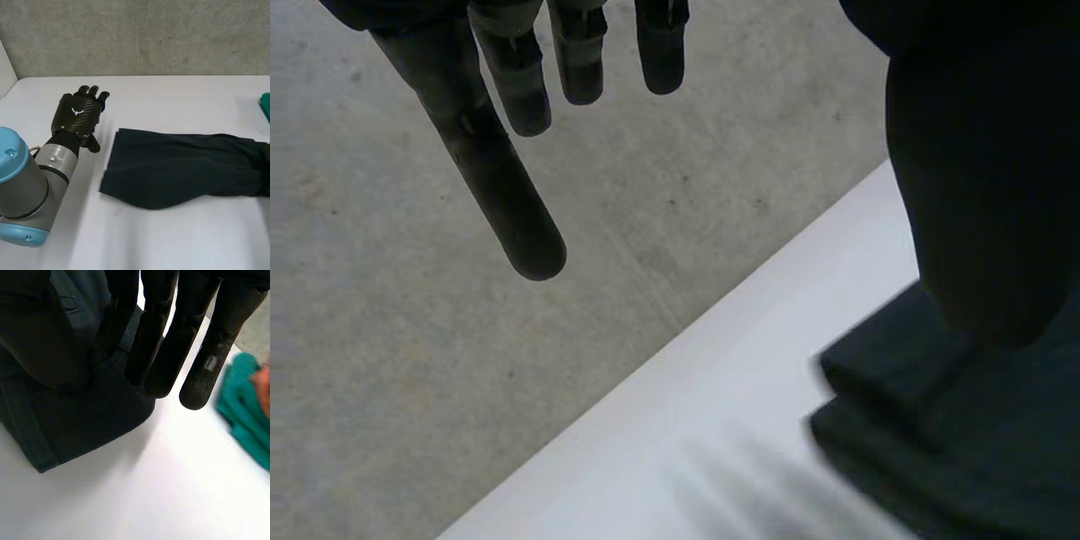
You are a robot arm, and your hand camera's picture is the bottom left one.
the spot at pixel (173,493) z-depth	18 cm
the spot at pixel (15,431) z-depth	13 cm
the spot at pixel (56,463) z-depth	13 cm
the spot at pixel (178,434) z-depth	23 cm
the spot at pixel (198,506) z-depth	19 cm
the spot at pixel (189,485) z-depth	20 cm
